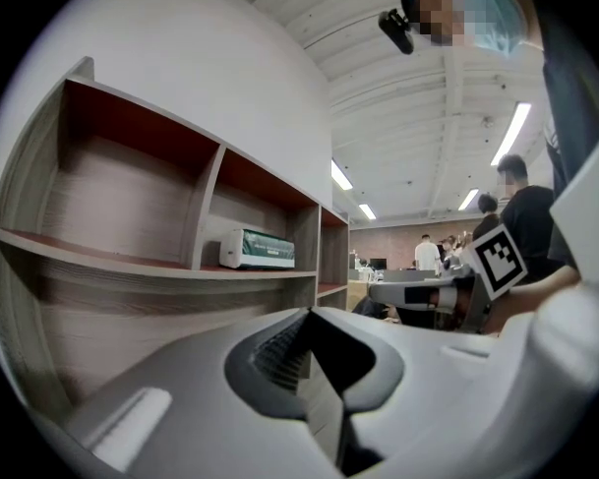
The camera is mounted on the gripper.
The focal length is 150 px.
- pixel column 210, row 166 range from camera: 20.6 centimetres
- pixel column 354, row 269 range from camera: 248.0 centimetres
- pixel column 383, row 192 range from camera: 316.7 centimetres
